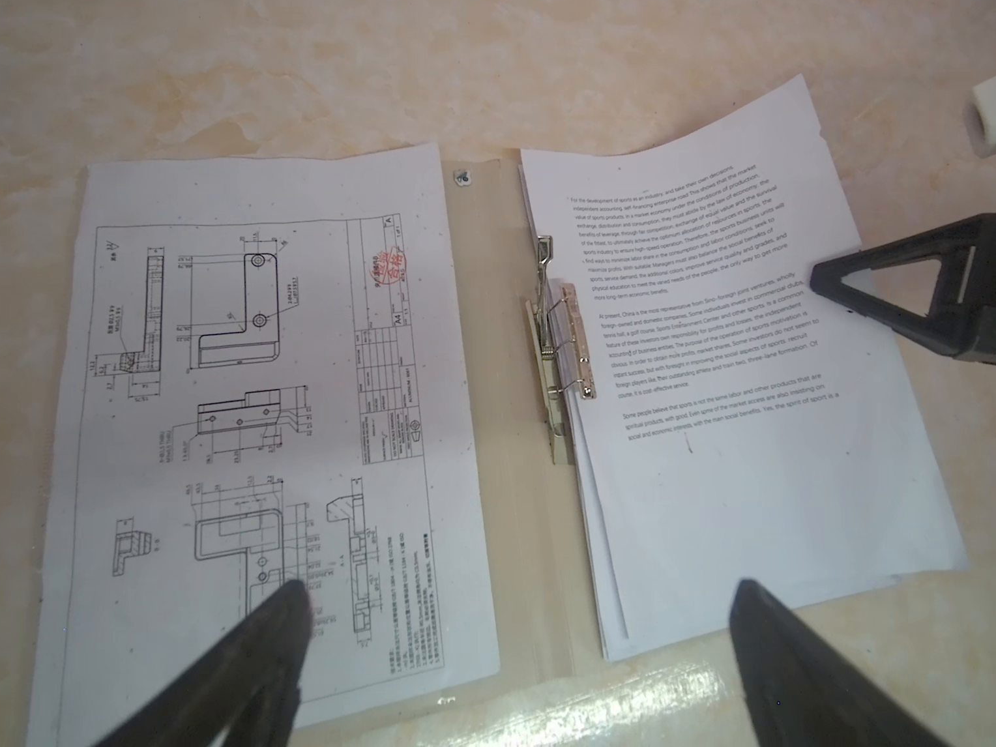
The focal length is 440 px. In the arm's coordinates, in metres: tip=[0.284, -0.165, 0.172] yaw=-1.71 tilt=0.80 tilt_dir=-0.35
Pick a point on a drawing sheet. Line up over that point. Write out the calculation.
Drawing sheet: pixel (265, 455)
Spot straight below the gripper: (453, 546)
Error right in the picture ≈ -0.103 m
Error up in the picture ≈ 0.046 m
Picture right, in the arm's axes = (cos(yaw), sin(yaw)) = (cos(-1.71), sin(-1.71)) = (-0.139, -0.990)
Picture up, in the arm's axes = (-sin(yaw), cos(yaw)) = (0.990, -0.139)
Move = error right * picture right + error up * picture up = -0.103 * (-0.139, -0.990) + 0.046 * (0.990, -0.139) = (0.060, 0.096) m
Goal = tip + move = (0.284, -0.165) + (0.060, 0.096) = (0.344, -0.069) m
Distance to move = sqrt(0.060^2 + 0.096^2) = 0.113 m
Lined up before the move (within 0.02 m)? 0.113 >= 0.02, so no
